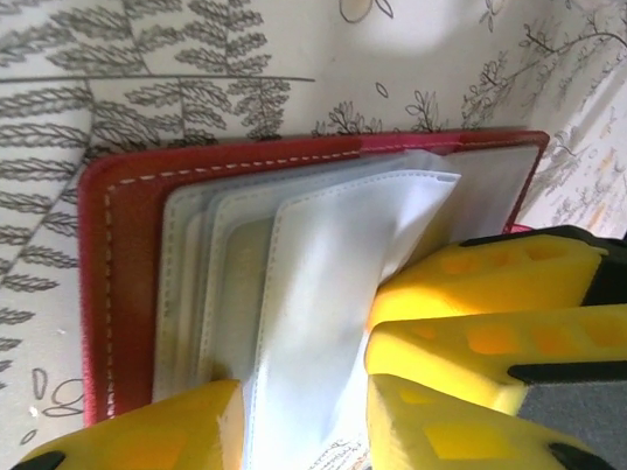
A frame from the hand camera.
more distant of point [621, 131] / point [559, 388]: point [621, 131]
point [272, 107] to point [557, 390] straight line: 3.0 in
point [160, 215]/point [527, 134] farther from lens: point [527, 134]
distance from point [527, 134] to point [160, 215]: 5.3 in
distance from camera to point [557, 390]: 3.5 in
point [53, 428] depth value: 3.2 in
